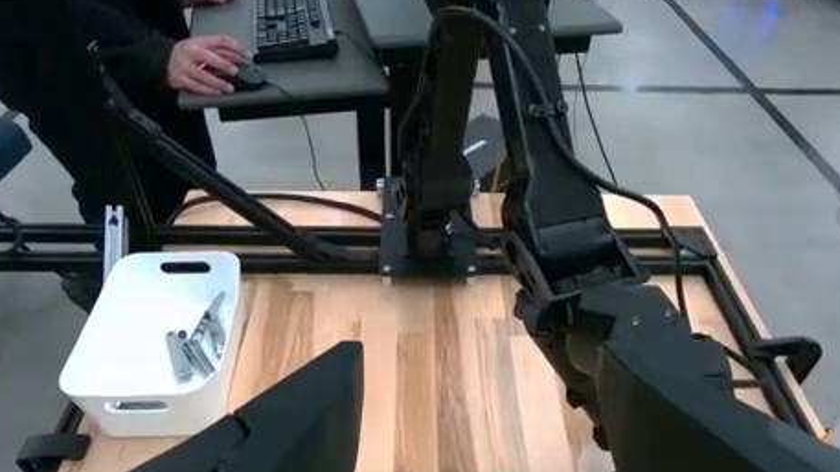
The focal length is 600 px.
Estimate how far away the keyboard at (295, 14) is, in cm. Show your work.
Actual size ≈ 14.1 cm
Endpoints: (256, 18), (328, 12)
Size in the image = √((328 − 256)² + (18 − 12)²) = 72 px
Depth = focal length × actual size ÷ size in the image = 600 × 14.1 ÷ 72 = 117.5 cm
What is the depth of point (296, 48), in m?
1.083
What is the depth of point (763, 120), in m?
2.979
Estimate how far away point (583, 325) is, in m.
0.398
